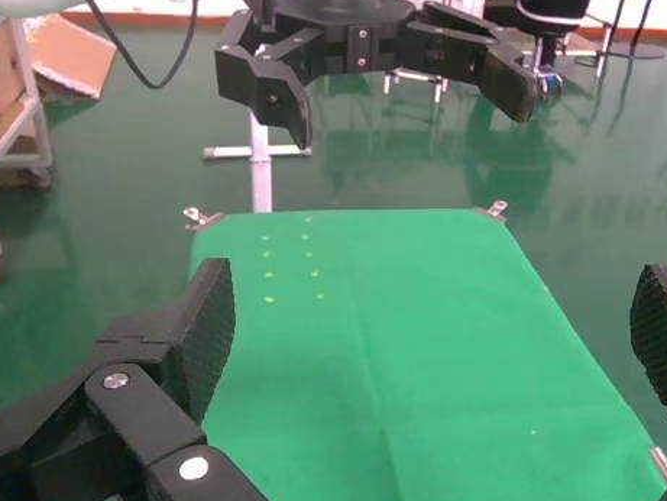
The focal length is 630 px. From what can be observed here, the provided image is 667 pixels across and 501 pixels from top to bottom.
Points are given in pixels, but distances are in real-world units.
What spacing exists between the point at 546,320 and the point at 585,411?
18.3cm

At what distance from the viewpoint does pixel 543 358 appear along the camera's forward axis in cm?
86.7

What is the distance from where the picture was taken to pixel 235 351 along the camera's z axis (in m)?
0.907

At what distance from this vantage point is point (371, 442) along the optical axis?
0.759 m

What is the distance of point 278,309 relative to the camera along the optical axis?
3.218 feet

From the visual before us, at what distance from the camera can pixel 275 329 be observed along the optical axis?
94.1cm

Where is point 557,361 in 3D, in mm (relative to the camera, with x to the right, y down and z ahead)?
(316, 156, 862)

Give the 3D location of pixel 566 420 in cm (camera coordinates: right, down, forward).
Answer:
(29.4, 21.5, 77.1)

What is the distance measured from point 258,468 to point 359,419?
0.136 metres

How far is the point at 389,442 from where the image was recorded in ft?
2.484

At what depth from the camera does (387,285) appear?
3.368 feet

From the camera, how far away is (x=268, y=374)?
86.4cm

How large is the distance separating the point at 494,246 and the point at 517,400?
0.364 meters

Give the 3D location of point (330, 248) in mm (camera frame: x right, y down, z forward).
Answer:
(-2, -4, 1126)

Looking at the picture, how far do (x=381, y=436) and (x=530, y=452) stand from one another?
7.07 inches

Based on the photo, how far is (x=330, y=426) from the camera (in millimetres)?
785

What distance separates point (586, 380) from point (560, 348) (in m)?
0.068
